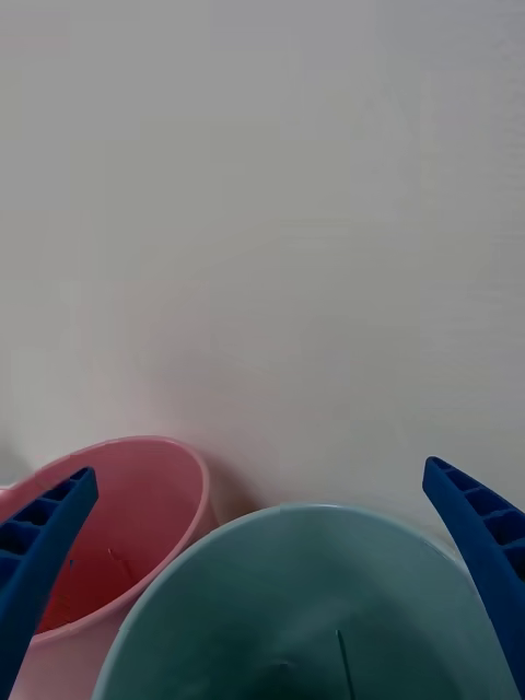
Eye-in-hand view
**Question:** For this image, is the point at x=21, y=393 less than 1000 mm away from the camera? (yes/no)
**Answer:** Yes.

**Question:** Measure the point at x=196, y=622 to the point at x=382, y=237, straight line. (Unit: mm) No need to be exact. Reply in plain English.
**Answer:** Somewhere around 218 mm.

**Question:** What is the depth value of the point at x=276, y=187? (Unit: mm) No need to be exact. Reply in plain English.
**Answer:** 193 mm.

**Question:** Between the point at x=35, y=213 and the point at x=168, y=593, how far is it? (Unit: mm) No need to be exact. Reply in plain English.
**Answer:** 293 mm or so.

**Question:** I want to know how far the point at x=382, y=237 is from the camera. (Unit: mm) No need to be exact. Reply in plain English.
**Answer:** Somewhere near 173 mm.

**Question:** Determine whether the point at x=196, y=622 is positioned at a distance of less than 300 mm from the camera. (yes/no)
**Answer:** Yes.

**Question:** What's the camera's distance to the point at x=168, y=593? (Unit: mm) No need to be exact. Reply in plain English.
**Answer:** Roughly 215 mm from the viewpoint.

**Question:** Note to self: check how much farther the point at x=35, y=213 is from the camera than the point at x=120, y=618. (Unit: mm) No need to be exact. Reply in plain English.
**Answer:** 128 mm farther.

